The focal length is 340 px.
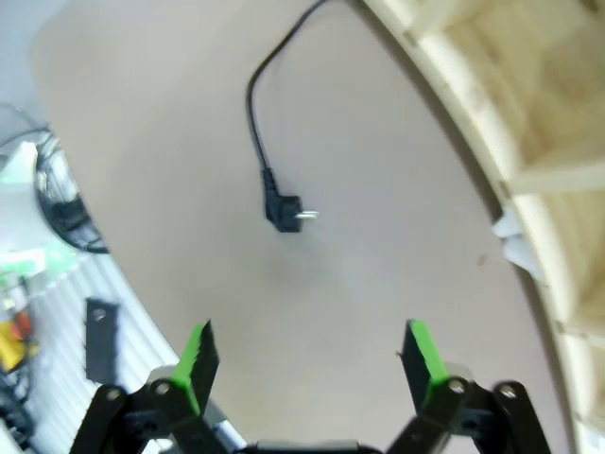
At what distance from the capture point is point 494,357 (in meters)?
0.38

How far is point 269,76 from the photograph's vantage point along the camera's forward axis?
351 mm

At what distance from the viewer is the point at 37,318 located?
0.46 meters

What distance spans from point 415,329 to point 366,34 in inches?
14.32

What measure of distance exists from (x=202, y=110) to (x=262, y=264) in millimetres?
180

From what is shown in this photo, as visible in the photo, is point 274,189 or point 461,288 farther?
point 461,288

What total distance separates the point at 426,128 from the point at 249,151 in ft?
0.67

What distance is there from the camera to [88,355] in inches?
18.15

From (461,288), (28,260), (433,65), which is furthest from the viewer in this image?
(28,260)

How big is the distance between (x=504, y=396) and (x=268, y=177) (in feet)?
0.95

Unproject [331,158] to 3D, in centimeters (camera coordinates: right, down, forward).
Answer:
(3.0, -8.2, 35.8)

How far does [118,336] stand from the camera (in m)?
0.48

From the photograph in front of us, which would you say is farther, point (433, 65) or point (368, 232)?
point (368, 232)

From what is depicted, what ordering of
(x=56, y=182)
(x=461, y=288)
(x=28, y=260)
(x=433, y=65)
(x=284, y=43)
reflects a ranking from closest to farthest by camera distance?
(x=433, y=65)
(x=284, y=43)
(x=461, y=288)
(x=28, y=260)
(x=56, y=182)

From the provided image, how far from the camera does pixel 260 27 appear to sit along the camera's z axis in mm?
348

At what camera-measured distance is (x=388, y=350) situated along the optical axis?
0.37m

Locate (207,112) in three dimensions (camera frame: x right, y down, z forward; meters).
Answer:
(-0.104, -0.134, 0.346)

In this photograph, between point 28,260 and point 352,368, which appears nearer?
point 352,368

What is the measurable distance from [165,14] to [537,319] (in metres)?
0.63

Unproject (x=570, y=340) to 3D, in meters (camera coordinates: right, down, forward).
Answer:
(0.336, 0.133, 0.320)

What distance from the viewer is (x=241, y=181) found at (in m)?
0.35

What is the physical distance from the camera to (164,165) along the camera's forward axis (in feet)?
1.13

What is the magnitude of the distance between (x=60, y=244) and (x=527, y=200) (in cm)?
64.3
